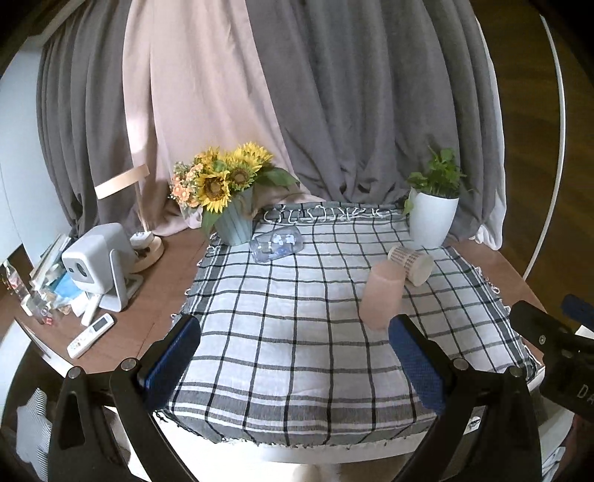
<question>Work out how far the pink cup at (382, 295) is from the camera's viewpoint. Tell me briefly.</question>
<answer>Looks like 0.332 meters.</answer>
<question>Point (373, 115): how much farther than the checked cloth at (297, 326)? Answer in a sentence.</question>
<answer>That's about 0.117 meters.</answer>
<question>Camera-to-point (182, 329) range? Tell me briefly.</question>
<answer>0.087 meters, roughly.</answer>
